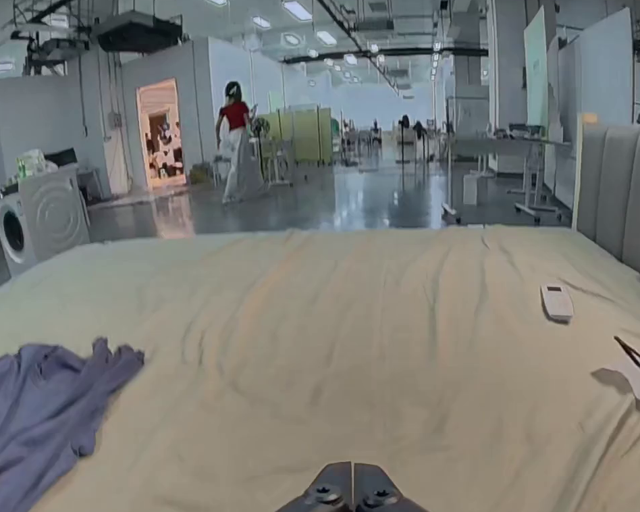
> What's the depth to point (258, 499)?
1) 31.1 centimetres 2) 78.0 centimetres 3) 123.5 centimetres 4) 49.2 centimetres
1
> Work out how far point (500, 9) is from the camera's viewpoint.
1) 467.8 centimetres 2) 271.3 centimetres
1
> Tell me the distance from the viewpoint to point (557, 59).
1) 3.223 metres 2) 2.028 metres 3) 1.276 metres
1
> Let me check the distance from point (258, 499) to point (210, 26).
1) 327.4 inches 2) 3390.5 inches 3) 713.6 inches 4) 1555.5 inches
1
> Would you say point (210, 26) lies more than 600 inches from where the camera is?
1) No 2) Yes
1
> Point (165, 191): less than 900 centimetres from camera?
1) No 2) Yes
2
